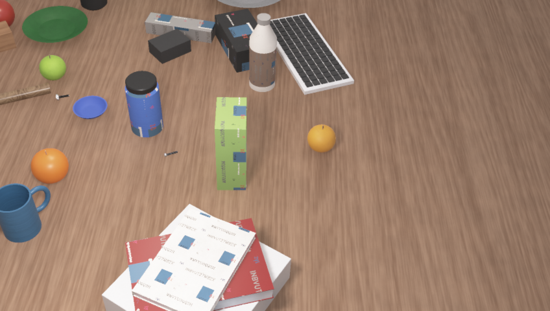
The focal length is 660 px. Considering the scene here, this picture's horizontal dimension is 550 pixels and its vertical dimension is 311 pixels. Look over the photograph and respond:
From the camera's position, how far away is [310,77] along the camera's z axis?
5.248 ft

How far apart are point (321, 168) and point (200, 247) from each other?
1.260 feet

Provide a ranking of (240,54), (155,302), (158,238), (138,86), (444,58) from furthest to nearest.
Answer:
(444,58) → (240,54) → (138,86) → (158,238) → (155,302)

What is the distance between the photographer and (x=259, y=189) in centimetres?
136.6

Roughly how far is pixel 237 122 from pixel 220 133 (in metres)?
0.04

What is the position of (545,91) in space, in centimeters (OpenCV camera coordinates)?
(66.1, -15.6, 162.0)

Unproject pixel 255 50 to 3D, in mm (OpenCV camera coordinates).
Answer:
(-45, -239, 1499)

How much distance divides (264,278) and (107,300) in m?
0.27

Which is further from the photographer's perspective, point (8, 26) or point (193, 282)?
point (8, 26)

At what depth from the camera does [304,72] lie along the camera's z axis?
1.61 m

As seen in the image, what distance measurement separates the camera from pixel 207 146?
1.45m

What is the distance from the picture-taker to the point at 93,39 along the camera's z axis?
1.70m

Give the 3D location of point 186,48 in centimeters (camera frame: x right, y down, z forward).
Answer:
(-22.2, -27.0, 166.3)

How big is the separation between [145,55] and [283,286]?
753mm

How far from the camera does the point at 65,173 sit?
1.34 meters

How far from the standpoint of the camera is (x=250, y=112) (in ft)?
5.02

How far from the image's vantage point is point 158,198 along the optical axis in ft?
4.40

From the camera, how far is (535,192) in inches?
54.59

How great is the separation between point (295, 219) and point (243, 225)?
15.9 centimetres

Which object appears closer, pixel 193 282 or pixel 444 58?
pixel 193 282

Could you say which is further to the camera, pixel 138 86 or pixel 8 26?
pixel 8 26

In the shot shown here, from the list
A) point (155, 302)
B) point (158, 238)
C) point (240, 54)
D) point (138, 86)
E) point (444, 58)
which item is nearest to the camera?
point (155, 302)

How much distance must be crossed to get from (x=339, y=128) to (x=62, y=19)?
80.8 cm
